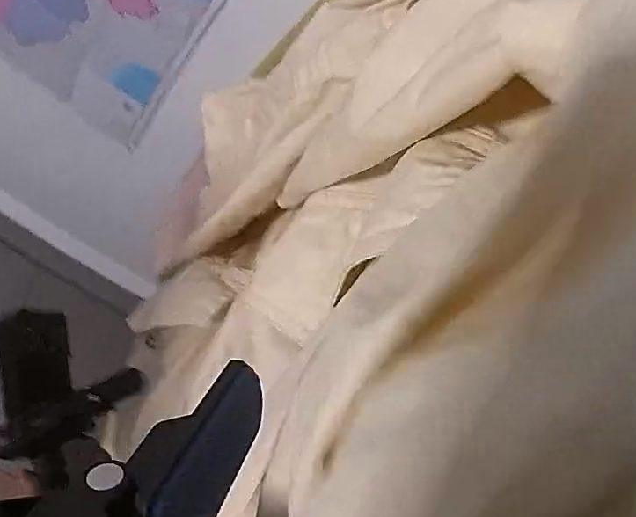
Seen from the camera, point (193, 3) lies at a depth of 633 millimeters.
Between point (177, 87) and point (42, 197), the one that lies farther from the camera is point (42, 197).
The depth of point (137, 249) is 1405 millimeters.
